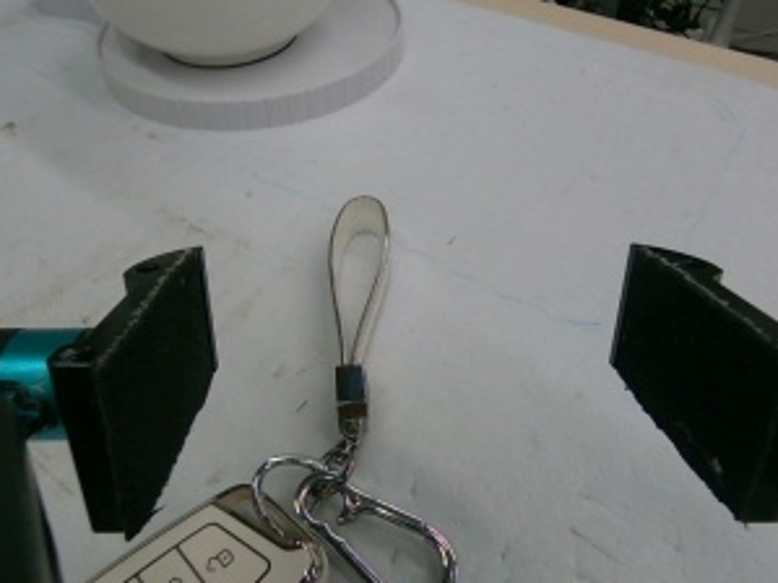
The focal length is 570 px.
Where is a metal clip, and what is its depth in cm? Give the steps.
Position in the image: (360, 503)
Edge pixels: (351, 564), (405, 510)
Size in the image = sqrt((405 - 351)**2 + (564 - 510)**2) = 76 px
Real size ~ 1.9 cm
Depth = focal length * real size / size in the image = 570 * 1.9 / 76 = 14.2 cm
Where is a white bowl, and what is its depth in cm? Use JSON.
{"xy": [206, 32], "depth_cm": 25.0}
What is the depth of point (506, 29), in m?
0.330
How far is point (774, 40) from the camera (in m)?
1.647
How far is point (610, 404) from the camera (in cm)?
17.0
